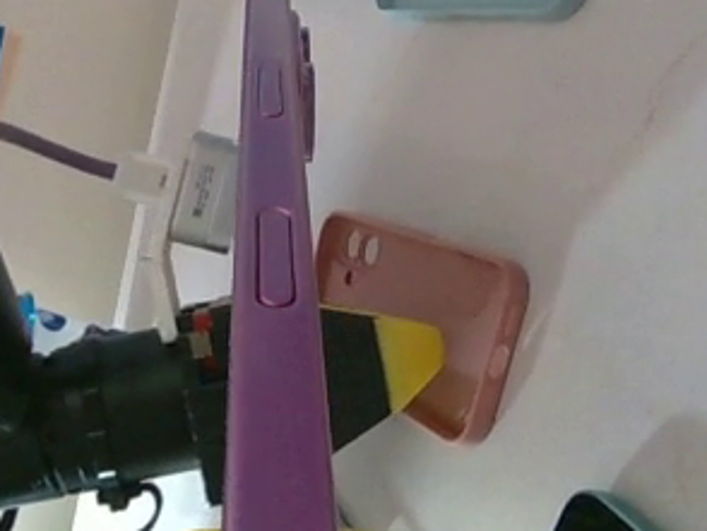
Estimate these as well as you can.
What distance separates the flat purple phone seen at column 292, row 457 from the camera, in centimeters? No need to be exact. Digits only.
8
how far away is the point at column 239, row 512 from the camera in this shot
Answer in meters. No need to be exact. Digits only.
0.08
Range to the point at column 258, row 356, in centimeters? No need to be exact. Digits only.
9
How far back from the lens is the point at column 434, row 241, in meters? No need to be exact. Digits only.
0.41
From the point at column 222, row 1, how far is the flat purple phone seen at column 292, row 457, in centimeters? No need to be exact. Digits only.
67
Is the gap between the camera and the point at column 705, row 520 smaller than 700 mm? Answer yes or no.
yes
